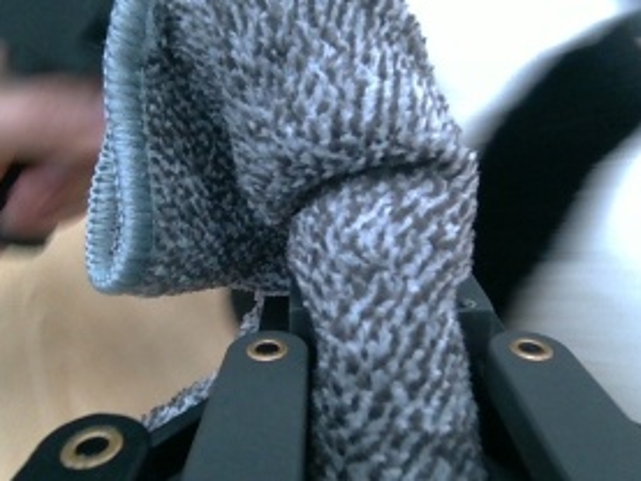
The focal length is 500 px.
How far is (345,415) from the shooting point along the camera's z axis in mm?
65

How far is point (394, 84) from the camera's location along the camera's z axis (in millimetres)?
71

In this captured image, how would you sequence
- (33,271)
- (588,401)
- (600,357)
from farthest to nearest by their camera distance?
1. (33,271)
2. (600,357)
3. (588,401)

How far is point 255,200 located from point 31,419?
22.1cm

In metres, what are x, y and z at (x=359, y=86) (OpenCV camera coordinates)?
(0.006, -0.022, 0.071)

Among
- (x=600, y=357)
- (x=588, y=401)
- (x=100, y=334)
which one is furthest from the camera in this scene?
(x=100, y=334)

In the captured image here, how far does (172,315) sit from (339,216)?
0.707 feet

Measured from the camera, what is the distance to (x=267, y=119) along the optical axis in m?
0.074

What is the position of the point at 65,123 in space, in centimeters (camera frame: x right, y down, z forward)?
(-7.5, -3.5, 15.0)

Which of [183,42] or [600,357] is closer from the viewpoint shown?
[183,42]

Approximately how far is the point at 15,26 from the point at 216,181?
0.284ft

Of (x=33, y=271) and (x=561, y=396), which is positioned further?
(x=33, y=271)

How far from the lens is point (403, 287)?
0.068 metres

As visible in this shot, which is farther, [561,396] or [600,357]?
[600,357]

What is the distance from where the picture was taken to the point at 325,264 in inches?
2.84

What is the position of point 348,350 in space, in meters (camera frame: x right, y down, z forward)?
(0.004, 0.015, 0.068)

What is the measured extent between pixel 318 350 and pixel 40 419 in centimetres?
22.1

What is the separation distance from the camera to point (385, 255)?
6.9 cm

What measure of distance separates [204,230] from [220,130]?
0.018m

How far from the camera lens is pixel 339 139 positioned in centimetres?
7.0

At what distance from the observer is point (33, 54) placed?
13.4 cm

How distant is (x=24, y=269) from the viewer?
1.045 ft

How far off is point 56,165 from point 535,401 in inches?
6.42
